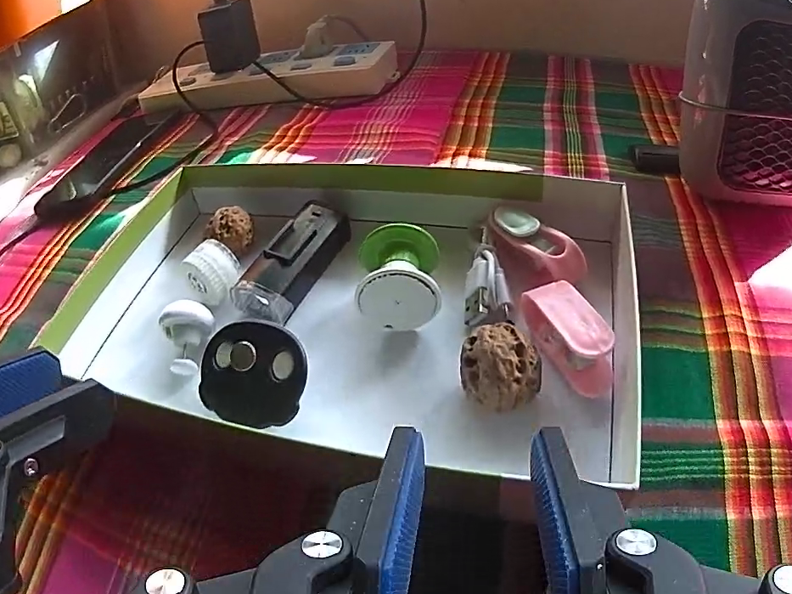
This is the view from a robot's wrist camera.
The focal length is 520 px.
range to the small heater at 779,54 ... 20.6 centimetres
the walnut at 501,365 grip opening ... 2.8 centimetres
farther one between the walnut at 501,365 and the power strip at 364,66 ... The power strip
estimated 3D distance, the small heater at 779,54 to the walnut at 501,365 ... 20.9 centimetres
